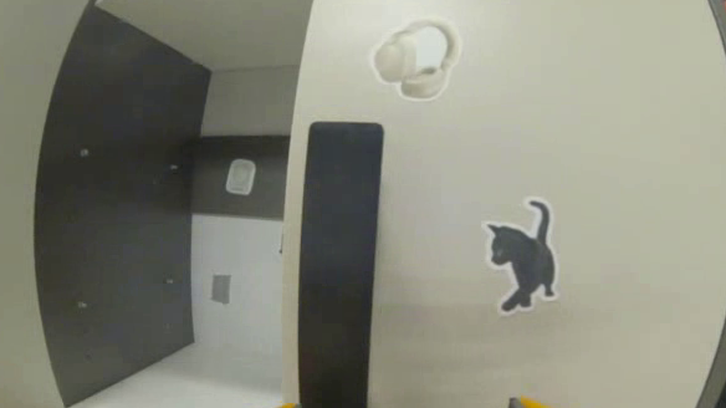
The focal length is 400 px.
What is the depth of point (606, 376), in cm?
18.2
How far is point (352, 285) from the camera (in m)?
0.147
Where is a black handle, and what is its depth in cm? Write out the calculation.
Pixel: (343, 142)
Endpoints: (299, 273), (373, 277)
Apparent size = √((373 − 299)² + (277 − 273)²) = 74 px
Actual size ≈ 2.8 cm
Distance = focal length × actual size / apparent size = 400 × 2.8 / 74 = 15.1 cm
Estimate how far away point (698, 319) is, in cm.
17.5
